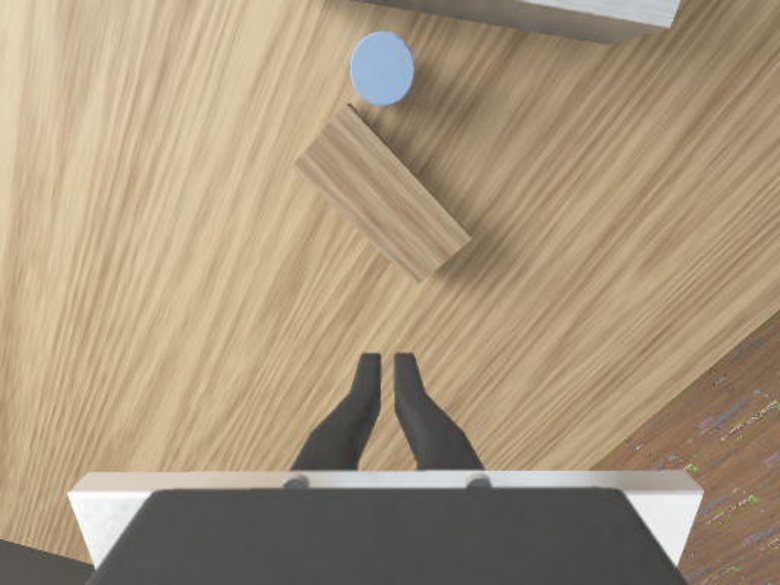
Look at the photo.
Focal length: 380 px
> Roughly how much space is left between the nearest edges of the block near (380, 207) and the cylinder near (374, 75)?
0.9 cm
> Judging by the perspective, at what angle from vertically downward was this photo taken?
27 deg
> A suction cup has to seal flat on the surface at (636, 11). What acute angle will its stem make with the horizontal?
89 deg
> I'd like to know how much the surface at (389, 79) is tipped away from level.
0 deg
